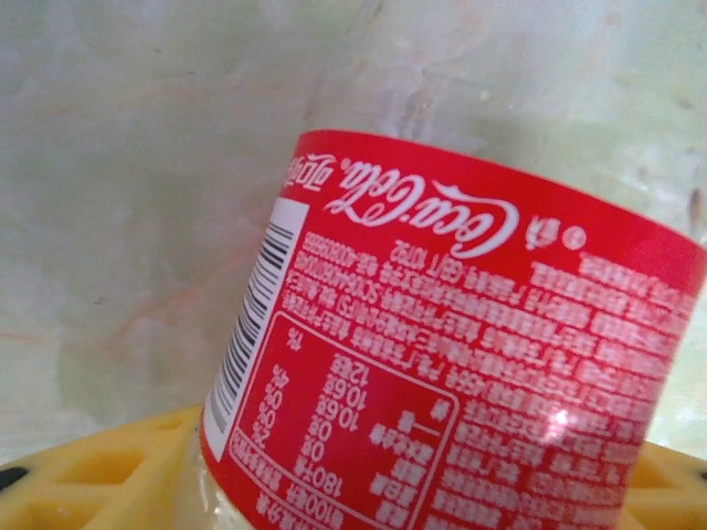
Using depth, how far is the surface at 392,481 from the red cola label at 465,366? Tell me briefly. Straight line: 1.8 centimetres.
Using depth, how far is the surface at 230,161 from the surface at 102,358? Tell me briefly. Straight line: 5.3 centimetres.
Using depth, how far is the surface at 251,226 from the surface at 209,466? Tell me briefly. Straight line: 5.0 centimetres.
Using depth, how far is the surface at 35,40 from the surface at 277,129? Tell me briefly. Straight line: 5.2 centimetres.
